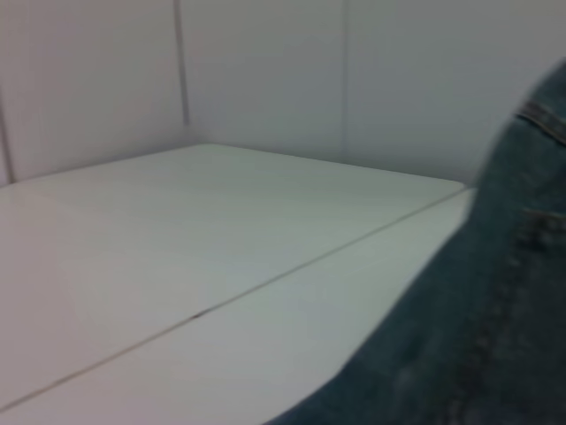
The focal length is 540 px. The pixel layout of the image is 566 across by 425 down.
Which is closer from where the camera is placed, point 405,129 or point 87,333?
point 87,333

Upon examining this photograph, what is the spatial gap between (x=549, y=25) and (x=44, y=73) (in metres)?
0.70

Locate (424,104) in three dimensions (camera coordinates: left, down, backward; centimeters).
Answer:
(-21.6, -16.3, -79.6)

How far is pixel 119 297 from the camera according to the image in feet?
1.48

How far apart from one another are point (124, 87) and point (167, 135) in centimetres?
13.1

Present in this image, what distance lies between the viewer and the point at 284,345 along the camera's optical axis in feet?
1.22

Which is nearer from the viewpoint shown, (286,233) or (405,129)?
(286,233)

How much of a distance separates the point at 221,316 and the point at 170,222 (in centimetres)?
24.5

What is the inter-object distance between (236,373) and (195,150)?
2.453ft

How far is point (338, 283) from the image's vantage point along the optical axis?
0.46 meters

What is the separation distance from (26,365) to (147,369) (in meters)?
0.08

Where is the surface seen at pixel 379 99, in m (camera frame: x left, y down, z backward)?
(-0.159, -0.180, -0.840)

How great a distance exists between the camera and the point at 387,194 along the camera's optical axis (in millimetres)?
709

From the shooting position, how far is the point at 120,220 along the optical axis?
0.65m

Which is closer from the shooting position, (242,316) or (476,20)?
(242,316)

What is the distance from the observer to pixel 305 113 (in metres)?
0.94

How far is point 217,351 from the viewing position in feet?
1.21

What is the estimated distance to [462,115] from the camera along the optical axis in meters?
0.76

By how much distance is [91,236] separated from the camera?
596 mm

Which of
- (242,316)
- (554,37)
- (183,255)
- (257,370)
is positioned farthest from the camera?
(554,37)

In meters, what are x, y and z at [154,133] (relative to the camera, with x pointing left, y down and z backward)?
(0.229, -0.152, -1.005)

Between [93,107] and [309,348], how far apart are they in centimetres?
67.8

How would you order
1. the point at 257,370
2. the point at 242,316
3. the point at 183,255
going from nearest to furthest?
the point at 257,370
the point at 242,316
the point at 183,255
